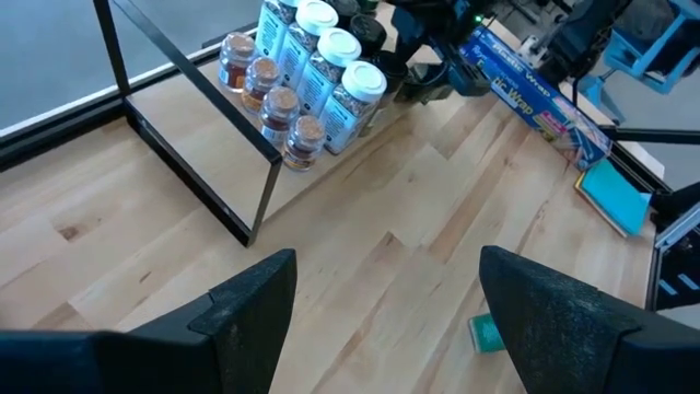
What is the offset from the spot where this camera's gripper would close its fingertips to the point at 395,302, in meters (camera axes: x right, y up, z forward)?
(0.042, -0.105, 0.318)

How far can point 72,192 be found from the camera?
354mm

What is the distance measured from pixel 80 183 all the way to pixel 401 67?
36.1cm

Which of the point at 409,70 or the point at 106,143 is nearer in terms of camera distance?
the point at 106,143

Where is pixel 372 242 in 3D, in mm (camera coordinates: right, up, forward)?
(26, -54, 454)

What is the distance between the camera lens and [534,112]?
694mm

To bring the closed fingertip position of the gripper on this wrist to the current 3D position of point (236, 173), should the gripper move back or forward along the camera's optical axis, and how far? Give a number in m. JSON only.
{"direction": "forward", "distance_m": 0.270}

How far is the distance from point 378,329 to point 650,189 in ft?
2.28

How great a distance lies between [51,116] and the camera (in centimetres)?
36.7

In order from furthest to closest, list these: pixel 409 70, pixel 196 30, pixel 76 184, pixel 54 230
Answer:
pixel 196 30 → pixel 409 70 → pixel 76 184 → pixel 54 230

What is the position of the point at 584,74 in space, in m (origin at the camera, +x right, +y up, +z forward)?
(0.444, 0.239, 0.670)

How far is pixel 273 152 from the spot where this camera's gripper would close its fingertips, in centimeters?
15.6

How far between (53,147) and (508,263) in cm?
45.2

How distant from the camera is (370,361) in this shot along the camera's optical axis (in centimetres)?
38.5

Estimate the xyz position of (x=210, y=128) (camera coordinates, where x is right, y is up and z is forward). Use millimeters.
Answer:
(-157, 79, 392)

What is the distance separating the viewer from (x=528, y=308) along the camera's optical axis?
80 millimetres

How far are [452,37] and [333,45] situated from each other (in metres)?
0.15

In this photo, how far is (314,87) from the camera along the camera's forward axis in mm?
399

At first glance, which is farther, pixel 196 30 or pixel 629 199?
pixel 196 30

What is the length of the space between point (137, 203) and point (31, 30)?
152.8 centimetres

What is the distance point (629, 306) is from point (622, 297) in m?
0.67

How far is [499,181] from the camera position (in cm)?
59.8

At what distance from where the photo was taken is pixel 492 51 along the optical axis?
68.1cm

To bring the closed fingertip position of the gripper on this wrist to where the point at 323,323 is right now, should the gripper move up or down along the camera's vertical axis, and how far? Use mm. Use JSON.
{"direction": "down", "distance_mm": 115}

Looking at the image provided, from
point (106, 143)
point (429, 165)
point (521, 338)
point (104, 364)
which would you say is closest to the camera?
point (104, 364)

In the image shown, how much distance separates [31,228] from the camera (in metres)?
0.33

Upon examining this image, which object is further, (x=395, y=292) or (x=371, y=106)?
(x=395, y=292)
